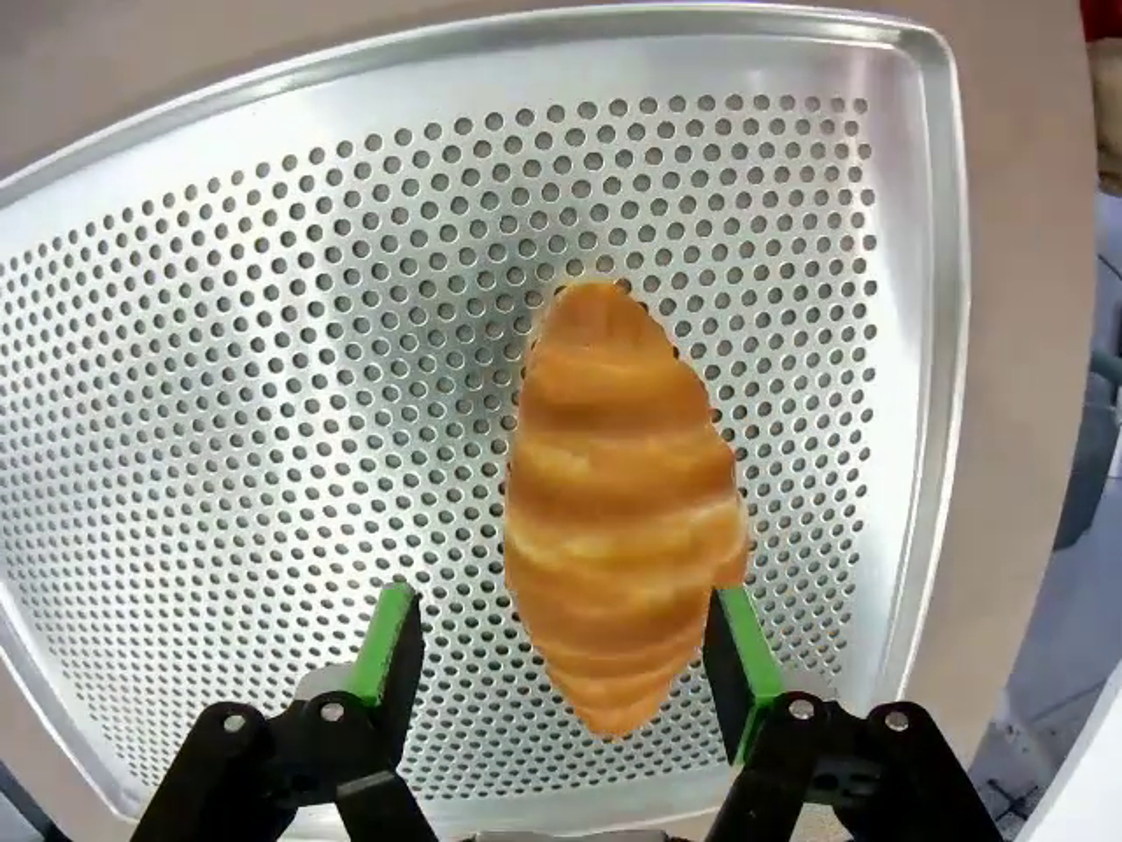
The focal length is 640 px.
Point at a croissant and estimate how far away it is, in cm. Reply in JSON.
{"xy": [614, 509], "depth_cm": 14.9}
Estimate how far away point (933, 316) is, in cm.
17.8
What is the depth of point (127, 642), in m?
0.208
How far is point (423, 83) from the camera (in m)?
0.146
